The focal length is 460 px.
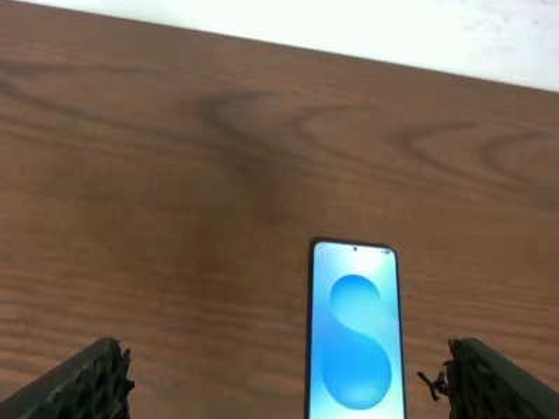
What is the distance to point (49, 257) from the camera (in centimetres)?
34.7

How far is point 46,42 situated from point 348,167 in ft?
1.015

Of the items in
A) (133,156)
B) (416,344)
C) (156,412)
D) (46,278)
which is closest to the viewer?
(156,412)

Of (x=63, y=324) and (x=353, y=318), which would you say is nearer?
(x=63, y=324)

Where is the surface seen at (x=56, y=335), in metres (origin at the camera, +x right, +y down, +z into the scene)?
(-0.158, 0.090, 0.324)

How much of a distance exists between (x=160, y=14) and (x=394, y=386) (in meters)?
0.406

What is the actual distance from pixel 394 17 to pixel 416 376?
1.100ft

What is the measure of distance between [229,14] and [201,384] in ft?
1.133

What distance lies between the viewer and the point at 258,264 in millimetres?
374

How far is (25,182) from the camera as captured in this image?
368 millimetres

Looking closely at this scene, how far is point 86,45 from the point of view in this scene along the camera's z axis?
43.7 centimetres

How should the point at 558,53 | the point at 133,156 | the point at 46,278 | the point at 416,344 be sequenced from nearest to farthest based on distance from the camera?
the point at 46,278 → the point at 416,344 → the point at 133,156 → the point at 558,53

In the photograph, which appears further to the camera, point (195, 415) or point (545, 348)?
point (545, 348)

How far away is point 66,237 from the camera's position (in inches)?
13.98

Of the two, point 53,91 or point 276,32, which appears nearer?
point 53,91

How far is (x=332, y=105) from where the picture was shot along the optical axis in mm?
460

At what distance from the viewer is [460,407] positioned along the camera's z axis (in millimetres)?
95

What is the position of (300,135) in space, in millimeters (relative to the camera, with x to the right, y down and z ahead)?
(20, -71, 437)

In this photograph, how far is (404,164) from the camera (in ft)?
1.459

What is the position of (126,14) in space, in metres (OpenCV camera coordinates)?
(-0.154, -0.197, 0.457)

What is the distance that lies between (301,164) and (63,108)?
0.218m

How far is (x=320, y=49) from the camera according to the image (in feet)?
1.608

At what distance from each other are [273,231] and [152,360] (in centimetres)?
13.8
